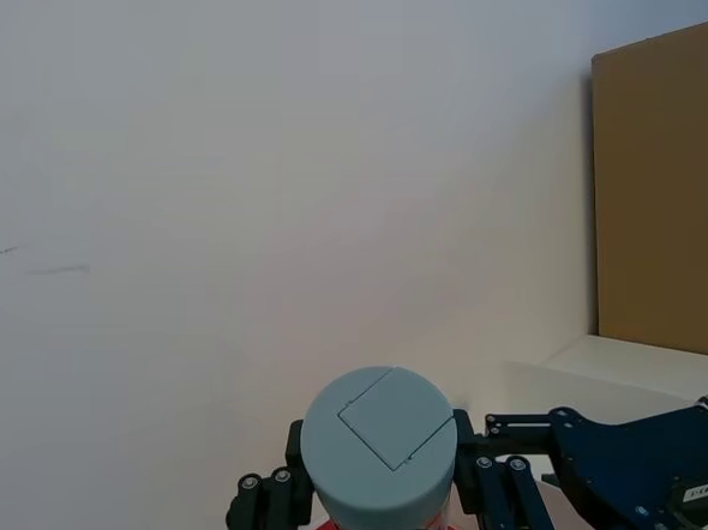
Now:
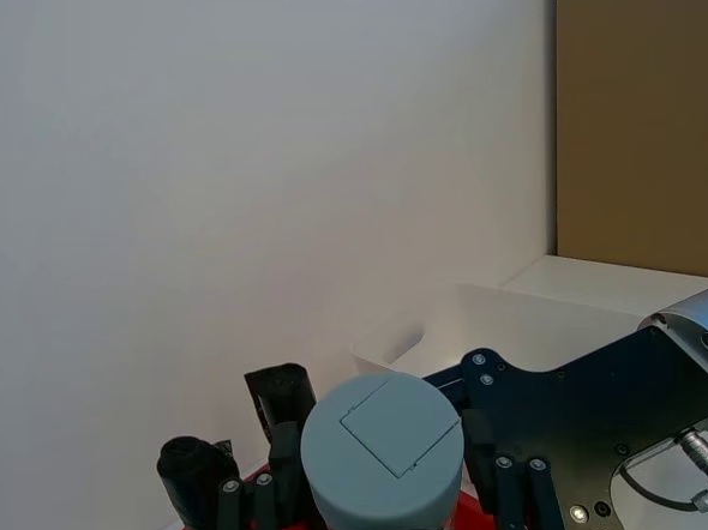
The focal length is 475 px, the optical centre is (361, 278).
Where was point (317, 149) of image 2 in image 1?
[375, 228]
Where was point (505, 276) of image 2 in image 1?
[547, 353]
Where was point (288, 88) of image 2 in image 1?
[354, 175]
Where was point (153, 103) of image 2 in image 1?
[242, 187]
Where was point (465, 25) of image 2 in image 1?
[510, 122]
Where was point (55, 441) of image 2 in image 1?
[128, 484]
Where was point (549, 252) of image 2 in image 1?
[590, 332]
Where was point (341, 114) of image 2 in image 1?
[398, 198]
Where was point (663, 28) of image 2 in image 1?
[696, 127]
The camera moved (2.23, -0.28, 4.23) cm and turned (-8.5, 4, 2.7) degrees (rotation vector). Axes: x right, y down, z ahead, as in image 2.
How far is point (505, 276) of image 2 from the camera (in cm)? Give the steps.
Match in image 1: (547, 353)
Lens distortion: small
Without the rotation = (547, 353) rotated by (8.5, -4, -2.7) degrees = (509, 273)
Parallax in x = 509 - 505 = 4 px, too small to triangulate
Depth ~ 86.9 cm
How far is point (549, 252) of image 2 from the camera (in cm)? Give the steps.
Match in image 1: (590, 332)
Lens distortion: small
Without the rotation = (590, 332) rotated by (8.5, -4, -2.7) degrees = (550, 251)
Parallax in x = 550 - 549 = 1 px, too small to triangulate
Depth ~ 96.4 cm
